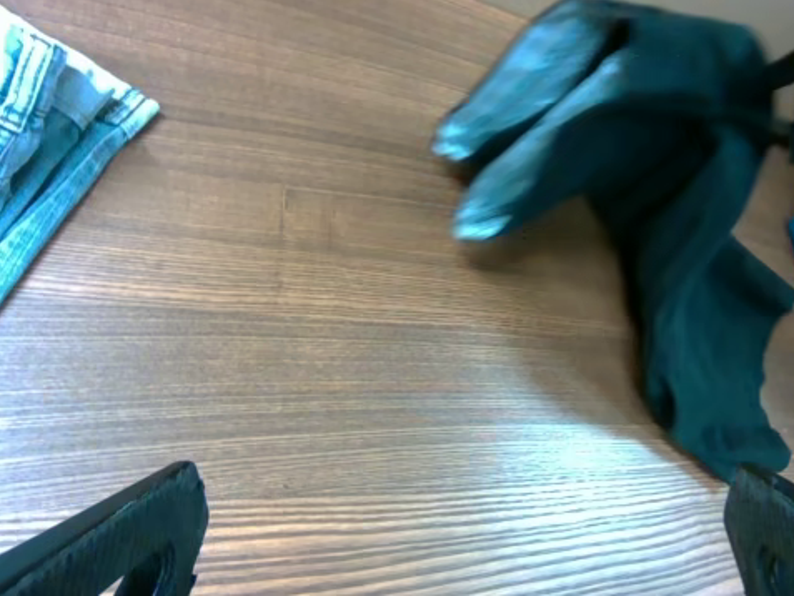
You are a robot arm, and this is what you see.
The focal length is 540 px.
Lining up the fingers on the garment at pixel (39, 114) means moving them 233 millimetres to the left and 34 millimetres up.
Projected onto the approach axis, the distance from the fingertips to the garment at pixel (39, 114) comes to 231 millimetres.
